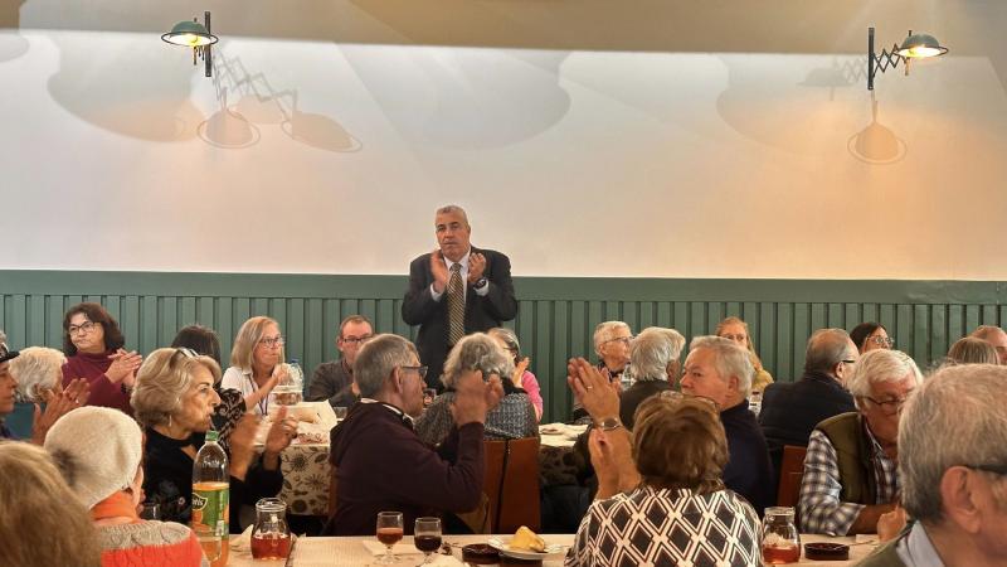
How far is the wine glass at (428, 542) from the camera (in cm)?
310.7
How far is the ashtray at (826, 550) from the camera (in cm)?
327.3
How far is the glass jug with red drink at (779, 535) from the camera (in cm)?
306.1
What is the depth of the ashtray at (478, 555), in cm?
316.4
